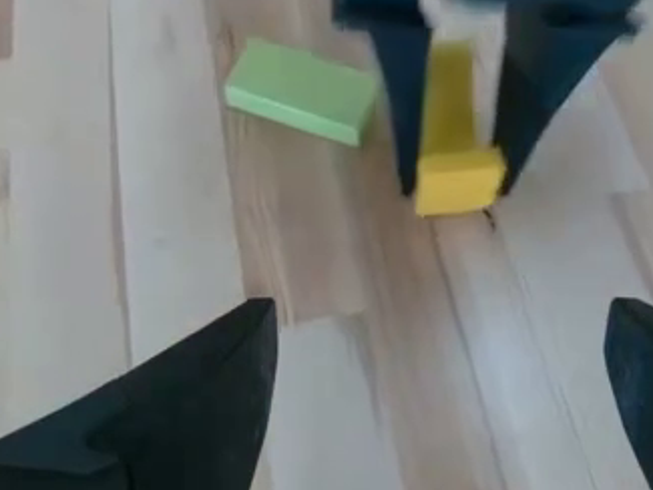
**If a vertical crop line were drawn between the yellow block located at (x=451, y=151) and the light green block located at (x=304, y=91), which side, left or right, should you keep to retain the light green block located at (x=304, y=91)?**
Left.

**Would a small pan to the right move the yellow block located at (x=451, y=151) closer to the edge of the picture?**
No.

**Would a small move of the gripper to the camera's right take it farther from the light green block located at (x=304, y=91)?**
Yes.

